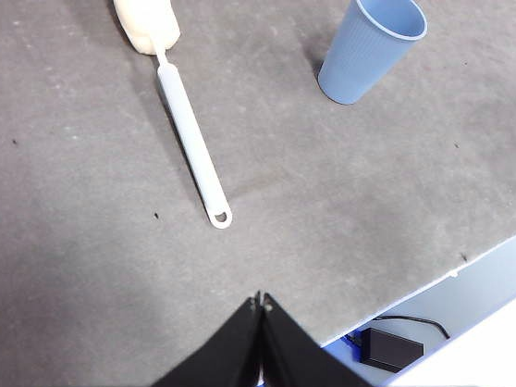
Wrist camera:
What move in the gripper's own frame would carry the fingertips to the handle at (192,141)?
A. left by 6.1 centimetres, up by 0.8 centimetres, forward by 26.9 centimetres B. right by 6.1 centimetres, up by 0.8 centimetres, forward by 26.9 centimetres
A
